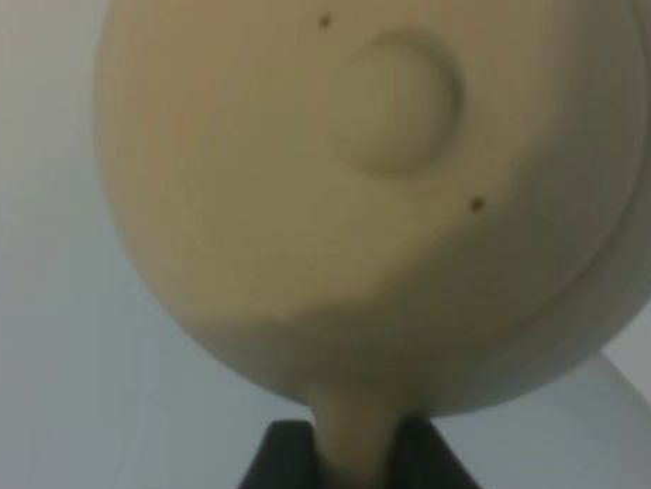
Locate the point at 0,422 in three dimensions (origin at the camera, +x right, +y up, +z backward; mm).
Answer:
(-103, -56, -277)

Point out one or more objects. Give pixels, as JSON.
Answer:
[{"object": "brown teapot", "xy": [398, 143]}]

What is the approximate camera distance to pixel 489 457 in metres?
0.284

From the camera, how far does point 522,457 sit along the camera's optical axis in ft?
0.933

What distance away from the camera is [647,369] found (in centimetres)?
27.1

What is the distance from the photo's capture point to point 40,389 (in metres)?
0.273

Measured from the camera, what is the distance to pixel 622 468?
0.287 m

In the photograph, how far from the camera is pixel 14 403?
274 millimetres

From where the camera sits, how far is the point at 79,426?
278mm

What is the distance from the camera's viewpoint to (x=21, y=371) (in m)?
0.269

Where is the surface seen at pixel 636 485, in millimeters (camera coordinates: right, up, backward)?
(104, -80, -289)
